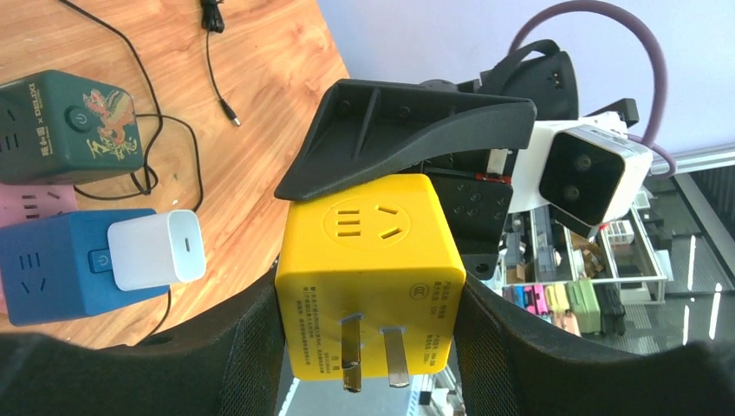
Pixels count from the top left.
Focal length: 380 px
[request] Depth to the spot at pixel (211, 277), please. I need it in cm. Number only.
[reply] 38.4
[request] Depth reading at the spot at pixel (518, 282), in cm? Number only.
[reply] 398.9
[request] The spot at pixel (586, 306) or the spot at pixel (488, 128): which one is nearer the camera?
[reply] spot at pixel (488, 128)
[request] The spot at pixel (516, 183) and the spot at pixel (718, 292): which is further from the camera?
[reply] spot at pixel (718, 292)
[request] At what distance from the camera does the spot at pixel (237, 72) appear, in cm? Number only.
[reply] 46.5
